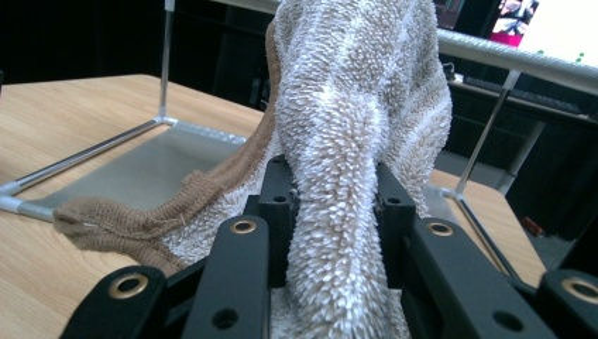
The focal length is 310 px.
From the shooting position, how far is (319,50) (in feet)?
0.325

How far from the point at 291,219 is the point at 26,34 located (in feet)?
4.834

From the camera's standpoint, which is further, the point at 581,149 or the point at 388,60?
the point at 581,149

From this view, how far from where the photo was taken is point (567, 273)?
0.061 m

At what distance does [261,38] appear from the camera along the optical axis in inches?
53.78

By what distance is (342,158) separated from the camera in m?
0.087

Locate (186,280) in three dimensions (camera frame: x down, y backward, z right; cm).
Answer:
(2.5, -6.9, -2.5)

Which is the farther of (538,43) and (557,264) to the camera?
(557,264)

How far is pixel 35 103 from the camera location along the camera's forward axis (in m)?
0.447

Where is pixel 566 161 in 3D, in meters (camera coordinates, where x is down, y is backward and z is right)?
(-0.047, -1.640, 1.451)

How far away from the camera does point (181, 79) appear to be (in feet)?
5.030

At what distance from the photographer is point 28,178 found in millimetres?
287

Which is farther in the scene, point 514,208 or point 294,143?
point 514,208

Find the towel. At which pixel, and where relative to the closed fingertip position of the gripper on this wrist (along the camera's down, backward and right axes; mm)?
(353,141), offset (-17, 23, 7)

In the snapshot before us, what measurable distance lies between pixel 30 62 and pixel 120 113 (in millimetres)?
998

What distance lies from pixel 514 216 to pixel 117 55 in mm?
1593

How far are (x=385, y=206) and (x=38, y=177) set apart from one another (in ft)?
1.144

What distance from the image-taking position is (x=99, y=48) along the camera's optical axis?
1319mm
